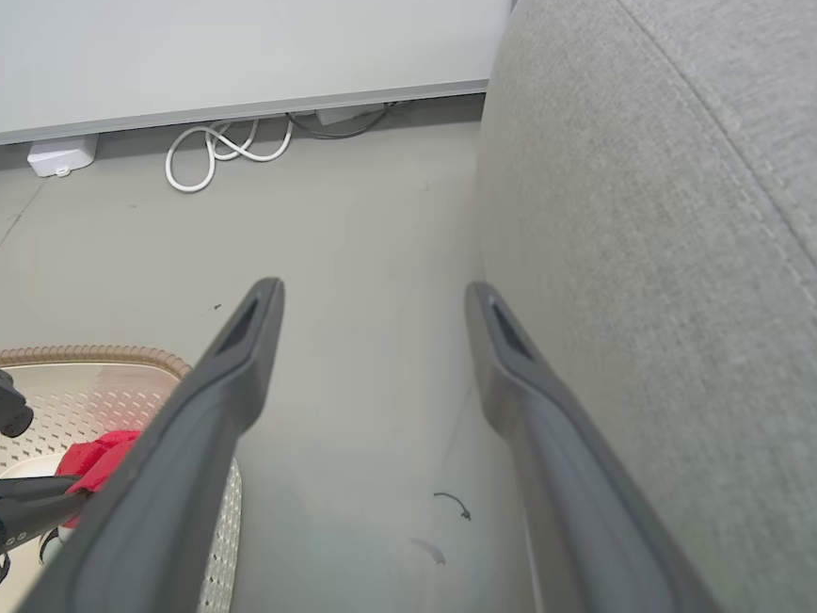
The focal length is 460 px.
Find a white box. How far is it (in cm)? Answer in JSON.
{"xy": [62, 158], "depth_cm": 71.1}
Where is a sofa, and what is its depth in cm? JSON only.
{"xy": [719, 170], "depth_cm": 13.4}
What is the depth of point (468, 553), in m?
0.356
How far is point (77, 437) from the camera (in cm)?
39.9
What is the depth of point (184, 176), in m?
0.687
